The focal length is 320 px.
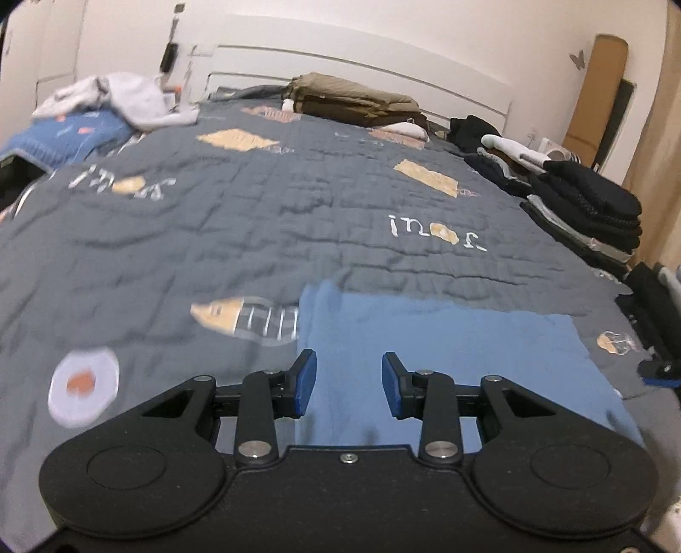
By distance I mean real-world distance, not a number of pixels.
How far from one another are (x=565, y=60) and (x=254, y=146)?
2.121 meters

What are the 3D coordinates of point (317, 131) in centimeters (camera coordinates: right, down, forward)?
(-10.4, -50.0, 97.9)

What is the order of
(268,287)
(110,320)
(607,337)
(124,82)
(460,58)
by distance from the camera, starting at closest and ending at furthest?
(110,320), (268,287), (607,337), (124,82), (460,58)

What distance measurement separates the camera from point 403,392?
0.329 ft

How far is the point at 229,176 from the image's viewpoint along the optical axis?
0.510 m

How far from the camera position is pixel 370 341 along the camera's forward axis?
255 mm

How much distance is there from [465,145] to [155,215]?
152.9 centimetres

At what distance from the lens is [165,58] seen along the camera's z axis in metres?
1.228

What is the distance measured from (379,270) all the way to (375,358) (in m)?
0.161

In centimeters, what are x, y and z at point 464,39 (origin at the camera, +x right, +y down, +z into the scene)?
(65.0, -135.5, 131.4)

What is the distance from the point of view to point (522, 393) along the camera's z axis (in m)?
0.081

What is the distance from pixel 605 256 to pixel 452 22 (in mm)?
1507

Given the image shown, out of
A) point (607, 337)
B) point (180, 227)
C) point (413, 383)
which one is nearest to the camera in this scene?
point (413, 383)

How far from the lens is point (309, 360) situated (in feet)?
0.419

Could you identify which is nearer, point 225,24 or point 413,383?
point 413,383

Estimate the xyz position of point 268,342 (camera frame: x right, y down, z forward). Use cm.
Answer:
(-6.6, 5.1, 25.4)

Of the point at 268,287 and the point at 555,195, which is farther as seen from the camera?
the point at 555,195

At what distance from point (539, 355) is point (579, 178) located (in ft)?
2.108

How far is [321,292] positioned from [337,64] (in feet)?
5.034

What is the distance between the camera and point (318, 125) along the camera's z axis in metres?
1.073

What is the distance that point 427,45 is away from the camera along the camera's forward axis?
4.383 feet

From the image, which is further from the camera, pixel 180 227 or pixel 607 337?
pixel 607 337

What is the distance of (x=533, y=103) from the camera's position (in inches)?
60.27
